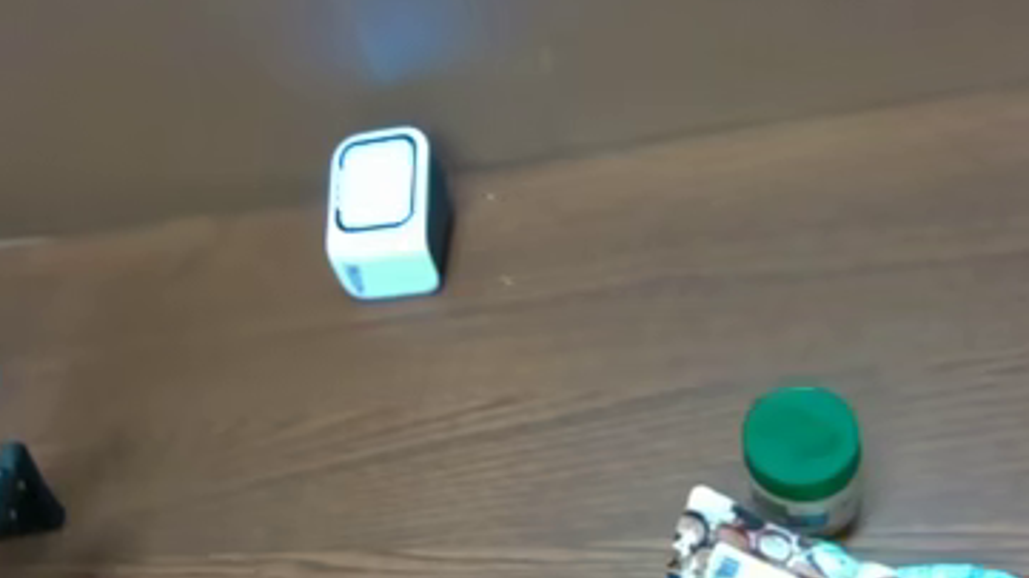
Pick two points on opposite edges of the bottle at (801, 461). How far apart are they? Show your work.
True span ≈ 6.2 cm
Edge pixels: (745, 461), (859, 461)
Span in pixels = 859 − 745 = 114 px
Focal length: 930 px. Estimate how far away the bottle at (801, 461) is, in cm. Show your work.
Distance = focal length × true span / span in pixels = 930 × 6.2 / 114 = 50.6 cm
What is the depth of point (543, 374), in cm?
71.2
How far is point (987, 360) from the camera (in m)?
0.61
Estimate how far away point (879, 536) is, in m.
0.57
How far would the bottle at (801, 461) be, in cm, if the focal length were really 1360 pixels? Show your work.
Distance = focal length × true span / span in pixels = 1360 × 6.2 / 114 = 74.0 cm
